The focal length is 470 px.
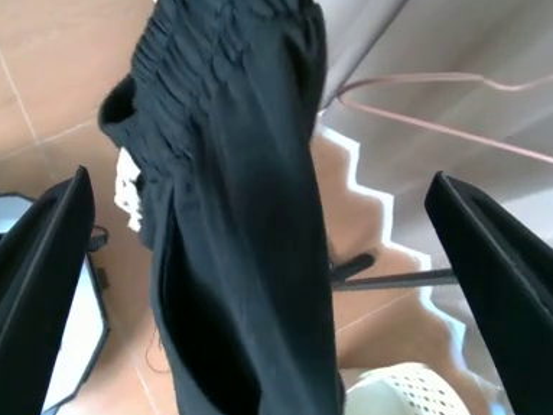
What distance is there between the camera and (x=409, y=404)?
3.521ft

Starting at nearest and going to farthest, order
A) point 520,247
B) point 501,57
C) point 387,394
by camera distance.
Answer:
point 520,247 < point 501,57 < point 387,394

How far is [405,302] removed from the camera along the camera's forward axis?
1.289m

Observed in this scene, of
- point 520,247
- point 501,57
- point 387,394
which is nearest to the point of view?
point 520,247

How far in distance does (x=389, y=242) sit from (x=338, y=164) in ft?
0.829

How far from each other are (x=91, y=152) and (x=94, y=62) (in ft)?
0.854

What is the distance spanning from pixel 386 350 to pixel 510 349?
3.925ft

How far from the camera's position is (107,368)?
1.198 meters

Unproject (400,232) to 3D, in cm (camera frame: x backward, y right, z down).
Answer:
(-130.4, 32.9, 6.6)

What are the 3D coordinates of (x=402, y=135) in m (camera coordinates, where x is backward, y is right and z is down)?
(-1.081, 0.276, -0.161)

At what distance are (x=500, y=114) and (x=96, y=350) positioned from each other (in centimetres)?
88.8

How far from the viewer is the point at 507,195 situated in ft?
2.910

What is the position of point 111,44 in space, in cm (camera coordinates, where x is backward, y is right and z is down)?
(-128.8, -47.1, -46.6)

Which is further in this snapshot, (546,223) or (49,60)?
(49,60)

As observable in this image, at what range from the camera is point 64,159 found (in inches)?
47.67

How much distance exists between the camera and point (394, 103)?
1.055m

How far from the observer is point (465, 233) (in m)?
0.140

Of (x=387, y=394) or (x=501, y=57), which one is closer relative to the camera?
(x=501, y=57)

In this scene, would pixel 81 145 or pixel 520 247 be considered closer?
pixel 520 247

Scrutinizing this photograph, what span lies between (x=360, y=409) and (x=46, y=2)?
1.352 metres

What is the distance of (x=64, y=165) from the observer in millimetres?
1209

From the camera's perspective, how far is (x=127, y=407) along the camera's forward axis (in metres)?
1.189

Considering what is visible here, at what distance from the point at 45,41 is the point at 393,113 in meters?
0.958
